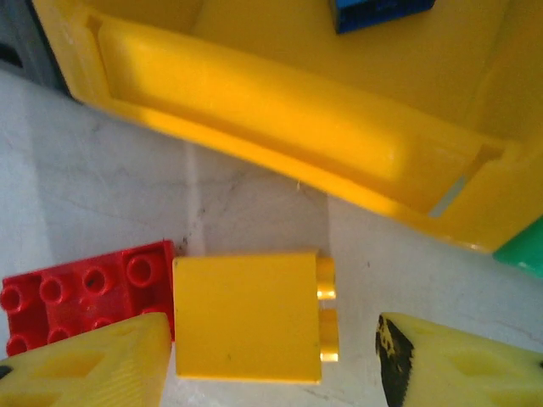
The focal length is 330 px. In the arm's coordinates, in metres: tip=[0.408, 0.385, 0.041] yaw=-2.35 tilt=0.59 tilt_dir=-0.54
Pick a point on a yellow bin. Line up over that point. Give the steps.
Yellow bin: at (280, 110)
Spot straight below the gripper: (272, 330)
Error right in the picture ≈ 0.007 m
Error up in the picture ≈ 0.054 m
Picture right, in the arm's axes = (cos(yaw), sin(yaw)) = (cos(-2.35), sin(-2.35)) = (-0.703, -0.711)
Picture up, in the arm's axes = (-sin(yaw), cos(yaw)) = (0.711, -0.703)
Move = error right · picture right + error up · picture up = 0.007 · (-0.703, -0.711) + 0.054 · (0.711, -0.703) = (0.033, -0.043) m
Target = tip + move = (0.408, 0.385) + (0.033, -0.043) = (0.441, 0.342) m
Length of the move = √(0.033² + (-0.043)²) = 0.054 m
Lined up already (within 0.02 m)? 0.054 ≥ 0.02, so no
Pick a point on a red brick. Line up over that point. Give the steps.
Red brick: at (85, 288)
Spot straight below the gripper: (272, 330)
Error right in the picture ≈ -0.060 m
Error up in the picture ≈ 0.011 m
Picture right, in the arm's axes = (cos(yaw), sin(yaw)) = (cos(-2.35), sin(-2.35)) = (-0.703, -0.711)
Picture up, in the arm's axes = (-sin(yaw), cos(yaw)) = (0.711, -0.703)
Move = error right · picture right + error up · picture up = -0.060 · (-0.703, -0.711) + 0.011 · (0.711, -0.703) = (0.050, 0.035) m
Target = tip + move = (0.408, 0.385) + (0.050, 0.035) = (0.458, 0.420) m
Length of the move = √(0.050² + 0.035²) = 0.061 m
Lined up already (within 0.02 m)? 0.061 ≥ 0.02, so no
